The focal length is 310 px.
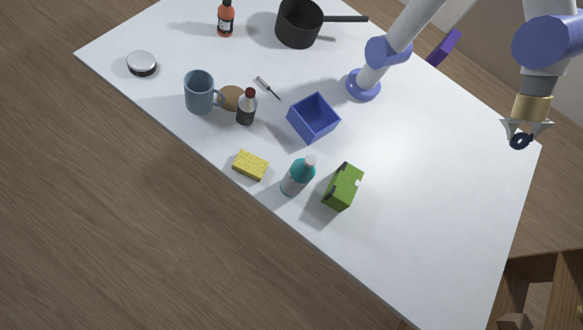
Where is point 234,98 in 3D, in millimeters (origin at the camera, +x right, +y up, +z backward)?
(-188, 218, -1010)

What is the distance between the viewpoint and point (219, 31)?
3.578ft

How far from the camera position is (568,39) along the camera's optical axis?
0.598 m

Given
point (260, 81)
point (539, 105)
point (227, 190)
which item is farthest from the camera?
point (227, 190)

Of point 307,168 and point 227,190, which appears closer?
point 307,168

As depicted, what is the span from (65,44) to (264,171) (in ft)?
6.191

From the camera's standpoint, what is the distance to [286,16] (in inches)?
48.00

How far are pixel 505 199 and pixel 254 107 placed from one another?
961mm

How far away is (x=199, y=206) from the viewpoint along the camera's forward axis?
1742 millimetres

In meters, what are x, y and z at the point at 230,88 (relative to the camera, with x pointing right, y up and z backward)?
(-0.203, 0.256, -1.023)

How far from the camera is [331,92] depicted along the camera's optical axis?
3.716 ft

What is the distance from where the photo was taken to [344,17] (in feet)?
3.777

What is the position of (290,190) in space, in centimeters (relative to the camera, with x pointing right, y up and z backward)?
(-0.4, -7.4, -87.8)

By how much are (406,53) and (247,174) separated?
2.058 feet

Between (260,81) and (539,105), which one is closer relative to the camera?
(539,105)

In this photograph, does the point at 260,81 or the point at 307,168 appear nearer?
the point at 307,168

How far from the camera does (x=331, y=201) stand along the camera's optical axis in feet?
2.982

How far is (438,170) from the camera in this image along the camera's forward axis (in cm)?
111.5

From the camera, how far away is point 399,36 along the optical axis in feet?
3.006

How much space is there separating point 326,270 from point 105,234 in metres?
1.219

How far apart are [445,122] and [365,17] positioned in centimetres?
50.4

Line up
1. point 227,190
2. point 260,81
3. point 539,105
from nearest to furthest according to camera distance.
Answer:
point 539,105, point 260,81, point 227,190

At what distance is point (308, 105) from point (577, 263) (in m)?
1.183
